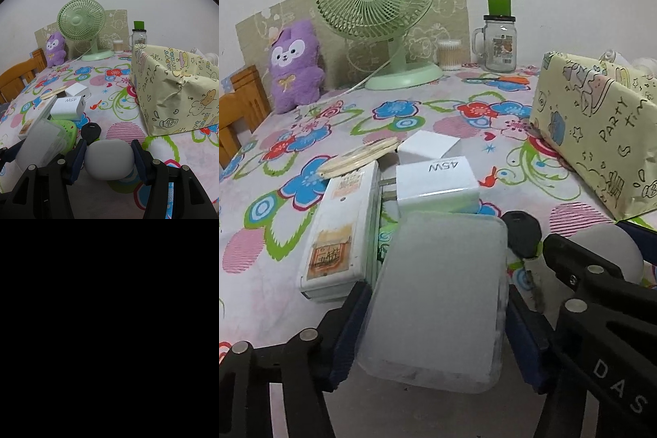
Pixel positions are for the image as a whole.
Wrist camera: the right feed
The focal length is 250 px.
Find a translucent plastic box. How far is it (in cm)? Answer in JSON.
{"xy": [439, 303], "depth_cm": 9.3}
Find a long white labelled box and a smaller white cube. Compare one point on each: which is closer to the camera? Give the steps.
Long white labelled box: pixel (342, 234), depth ≈ 13.8 cm
Smaller white cube: pixel (426, 145), depth ≈ 20.9 cm
Comparison: 13.8 < 20.9
Answer: long white labelled box
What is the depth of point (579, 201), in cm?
17.9
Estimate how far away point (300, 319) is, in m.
0.133
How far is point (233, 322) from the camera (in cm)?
12.9
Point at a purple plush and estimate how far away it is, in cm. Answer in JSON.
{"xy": [295, 64], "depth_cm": 39.0}
